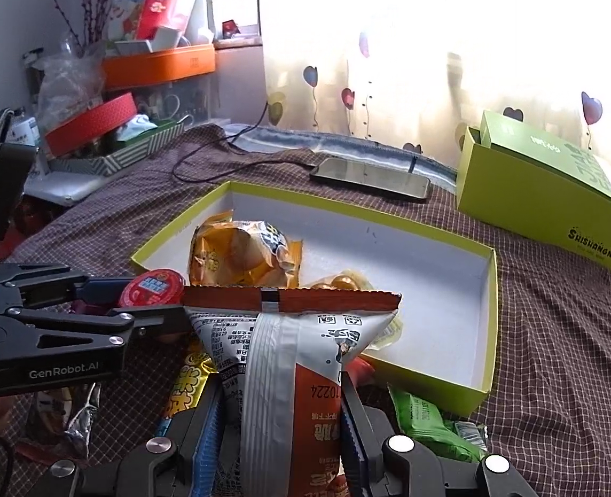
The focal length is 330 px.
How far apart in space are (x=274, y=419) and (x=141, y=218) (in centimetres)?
34.6

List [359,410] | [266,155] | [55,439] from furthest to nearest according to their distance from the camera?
1. [266,155]
2. [55,439]
3. [359,410]

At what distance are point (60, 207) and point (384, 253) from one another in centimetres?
57.6

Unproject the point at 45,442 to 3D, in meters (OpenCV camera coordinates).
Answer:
(-0.173, 0.123, 0.138)

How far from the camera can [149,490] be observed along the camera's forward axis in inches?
1.92

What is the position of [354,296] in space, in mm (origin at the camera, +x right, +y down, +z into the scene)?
(19, 18, 123)

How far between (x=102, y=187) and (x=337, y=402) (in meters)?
0.51

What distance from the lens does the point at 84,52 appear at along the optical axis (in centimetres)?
59.2

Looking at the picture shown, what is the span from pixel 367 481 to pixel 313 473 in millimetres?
27

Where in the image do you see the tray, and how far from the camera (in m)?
(488, 307), 0.226 m

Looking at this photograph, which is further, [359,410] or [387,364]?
[387,364]

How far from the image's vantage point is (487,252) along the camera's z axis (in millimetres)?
266

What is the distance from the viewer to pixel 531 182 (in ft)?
1.08

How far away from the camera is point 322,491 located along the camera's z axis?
3.17 inches

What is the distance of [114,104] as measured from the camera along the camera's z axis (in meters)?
0.53

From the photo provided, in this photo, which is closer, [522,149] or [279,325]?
[279,325]

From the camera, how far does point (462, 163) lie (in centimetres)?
44.2

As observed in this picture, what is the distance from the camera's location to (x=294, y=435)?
0.277 feet
